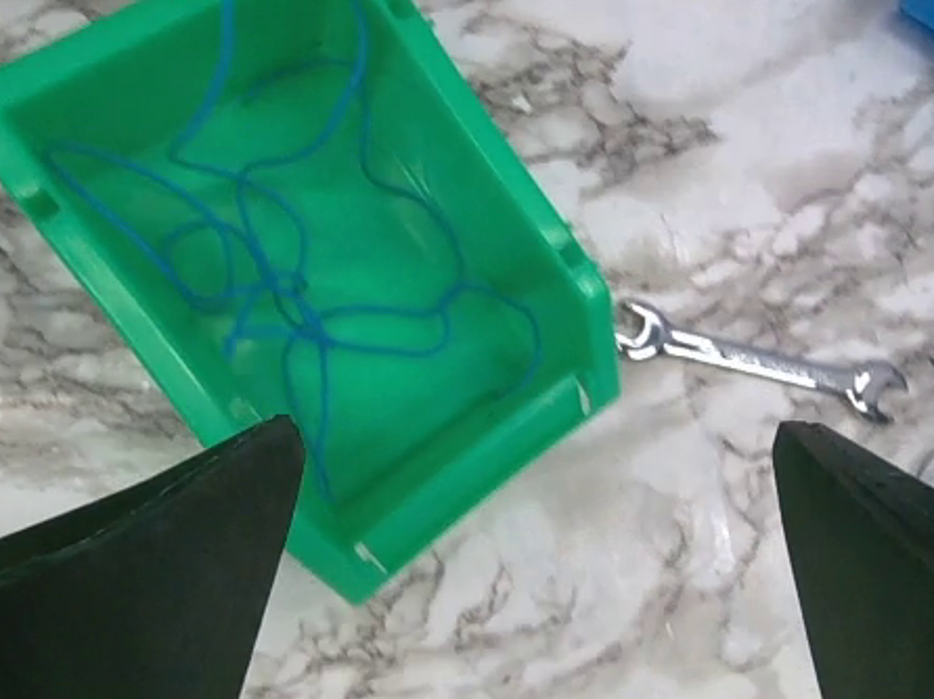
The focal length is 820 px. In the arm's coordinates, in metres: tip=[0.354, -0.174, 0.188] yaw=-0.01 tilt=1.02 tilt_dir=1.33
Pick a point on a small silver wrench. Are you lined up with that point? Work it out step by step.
Small silver wrench: pixel (857, 384)
Spot straight below the gripper: (406, 434)
Offset right in the image ≈ 0.204 m
Offset up in the image ≈ 0.020 m
Image right, in the arm's axes = (cos(yaw), sin(yaw)) = (cos(-0.01), sin(-0.01)) = (1.000, -0.010)
Image up, in the arm's axes = (-sin(yaw), cos(yaw)) = (0.010, 1.000)
Move = offset right * image right + offset up * image up = 0.204 * (1.000, -0.010) + 0.020 * (0.010, 1.000) = (0.204, 0.018) m
Goal = tip + move = (0.354, -0.174) + (0.204, 0.018) = (0.558, -0.156) m
Length of the move = sqrt(0.204^2 + 0.018^2) = 0.205 m
Lined up (within 0.02 m)? 0.205 >= 0.02, so no
